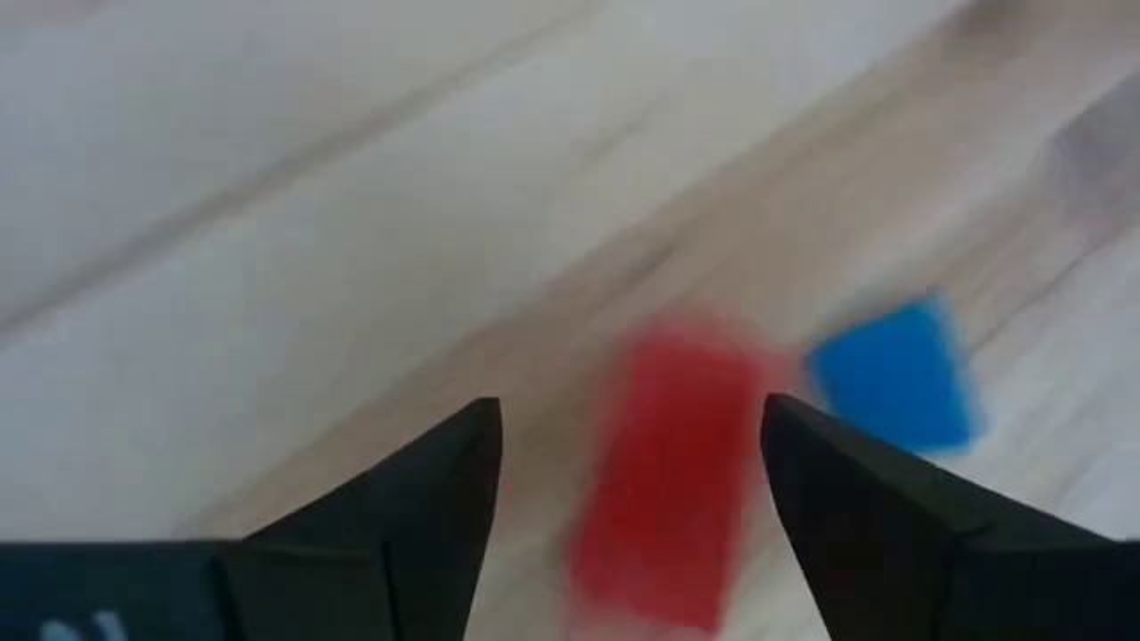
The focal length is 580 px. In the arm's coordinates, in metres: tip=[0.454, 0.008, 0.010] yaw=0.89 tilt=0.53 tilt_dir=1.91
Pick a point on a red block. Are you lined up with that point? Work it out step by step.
Red block: pixel (665, 472)
Spot straight below the gripper: (607, 417)
Error right in the image ~ 0.012 m
Error up in the image ~ -0.011 m
Image right, in the arm's axes = (cos(yaw), sin(yaw)) = (cos(0.89), sin(0.89)) = (0.629, 0.777)
Image up, in the arm's axes = (-sin(yaw), cos(yaw)) = (-0.777, 0.629)
Move = error right * image right + error up * image up = 0.012 * (0.629, 0.777) + (-0.011) * (-0.777, 0.629) = (0.016, 0.002) m
Target = tip + move = (0.454, 0.008) + (0.016, 0.002) = (0.470, 0.010) m
Distance to move = sqrt(0.016**2 + 0.002**2) = 0.016 m
Lined up (within 0.02 m)? 0.016 < 0.02, so yes
